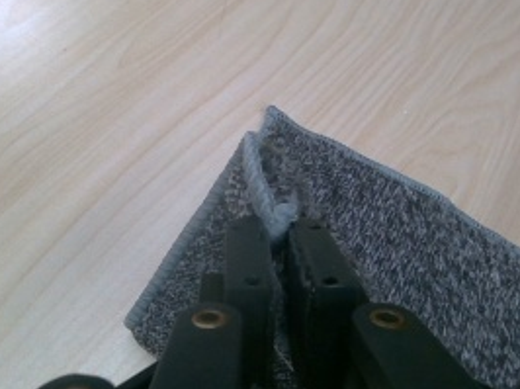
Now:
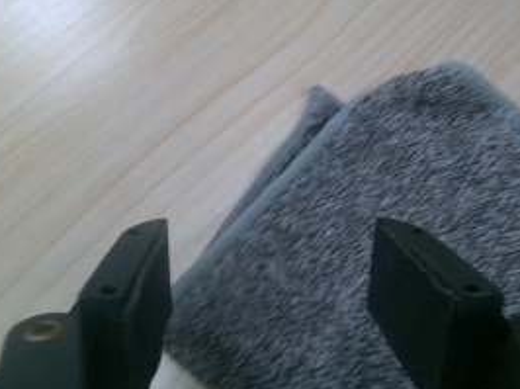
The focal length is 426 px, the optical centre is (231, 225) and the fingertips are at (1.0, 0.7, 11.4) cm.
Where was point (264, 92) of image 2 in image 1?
[231, 108]
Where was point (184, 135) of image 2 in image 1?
[169, 142]
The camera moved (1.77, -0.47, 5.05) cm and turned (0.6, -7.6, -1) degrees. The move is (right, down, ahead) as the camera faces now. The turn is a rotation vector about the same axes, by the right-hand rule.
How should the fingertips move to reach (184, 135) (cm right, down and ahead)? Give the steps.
Same point in image 1: (169, 142)
Lens distortion: small
Corrected for the turn = (169, 142) rotated by (-0.6, 7.6, 1) degrees = (227, 147)
Shift in x = 227 - 184 = 43 px
Pixels from centre = 227 - 231 = -4 px
Depth = (focal length * move right - pixels from centre * move ahead) / shift = (426 * 1.77 - (-4) * 5.05) / 43 = (754.02 - (-20.2)) / 43 = 774.22 / 43 = 18.0 cm
Right of the camera = (x - centre x) * depth / focal length = (184 - 231) * 18.0 / 426 = -2.0 cm
Down from the camera = (y - centre y) * depth / focal length = (135 - 225) * 18.0 / 426 = -3.8 cm
From the fingertips = (right, down, depth) - fingertips = (-2.0, -3.8, 18.0) - (1.0, 0.7, 11.4) = (-3.0, -4.5, 6.6) cm
Between the fingers? no
